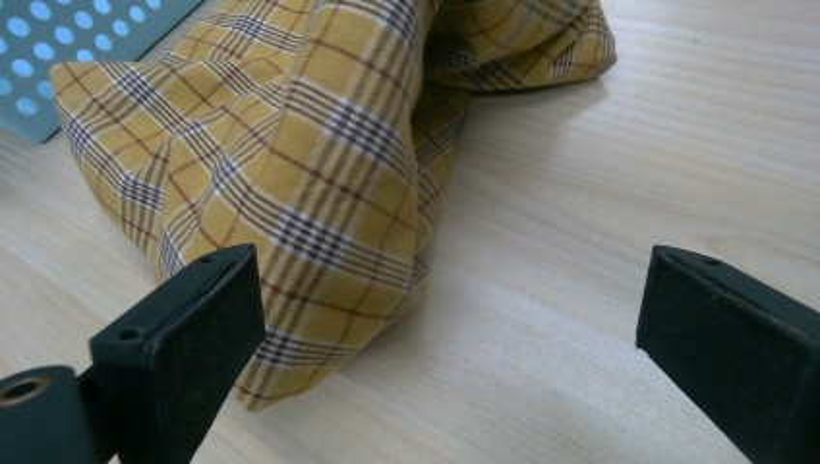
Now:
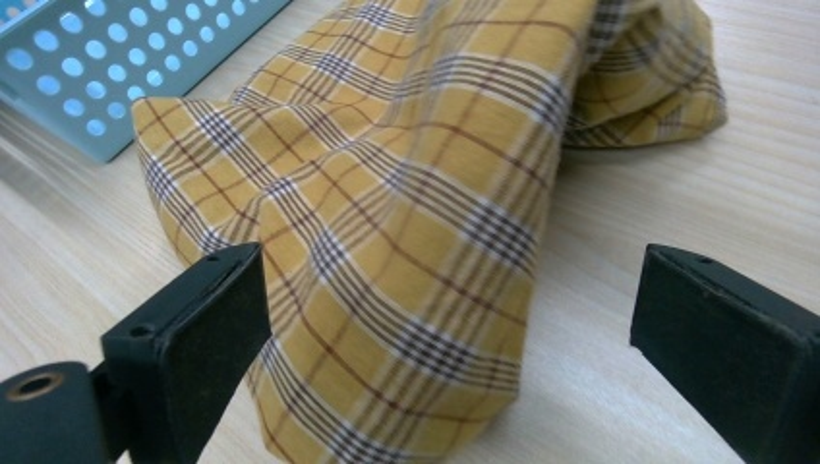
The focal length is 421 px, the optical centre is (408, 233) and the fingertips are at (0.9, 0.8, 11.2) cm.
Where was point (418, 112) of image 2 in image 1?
[304, 44]
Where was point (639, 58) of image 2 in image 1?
out of view
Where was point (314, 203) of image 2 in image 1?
[220, 139]
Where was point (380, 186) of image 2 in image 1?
[273, 114]
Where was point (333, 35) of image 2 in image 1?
[248, 0]
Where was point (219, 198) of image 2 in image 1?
[137, 147]
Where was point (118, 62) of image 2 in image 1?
[45, 41]
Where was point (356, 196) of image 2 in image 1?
[253, 124]
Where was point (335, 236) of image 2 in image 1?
[231, 157]
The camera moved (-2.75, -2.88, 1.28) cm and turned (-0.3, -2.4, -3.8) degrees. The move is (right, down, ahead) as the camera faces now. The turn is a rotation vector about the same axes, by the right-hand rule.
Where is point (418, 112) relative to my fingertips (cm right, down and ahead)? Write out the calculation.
Same point in image 1: (304, 44)
Lens distortion: small
Corrected for the turn = (304, 44) rotated by (0.3, 2.4, 3.8) degrees = (335, 37)
Disparity in x = 335 - 418 = -83 px
Pixels from centre = 335 - 408 = -73 px
Depth = (focal length × move right - pixels from centre × move ahead) / disparity = (421 × (-2.75) - (-73) × 1.28) / (-83) = (-1157.75 - (-93.44)) / (-83) = -1064.31 / (-83) = 12.8 cm
Right of the camera = (x - centre x) × depth / focal length = (418 - 408) × 12.8 / 421 = 0.3 cm
Down from the camera = (y - centre y) × depth / focal length = (112 - 233) × 12.8 / 421 = -3.7 cm
Offset = (right, down, depth) - fingertips = (0.3, -3.7, 12.8) - (0.9, 0.8, 11.2) = (-0.6, -4.5, 1.6) cm
Between the fingers? no
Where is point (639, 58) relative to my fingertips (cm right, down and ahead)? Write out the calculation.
Same point in image 1: out of view, so can't triangulate
Depth ≈ 12.0 cm
Right of the camera = (x - centre x) × depth / focal length = (639 - 408) × 12.0 / 421 = 6.6 cm
Down from the camera = (y - centre y) × depth / focal length = (58 - 233) × 12.0 / 421 = -5.0 cm
Offset = (right, down, depth) - fingertips = (6.6, -5.0, 12.0) - (0.9, 0.8, 11.2) = (5.7, -5.8, 0.8) cm
Between the fingers? no
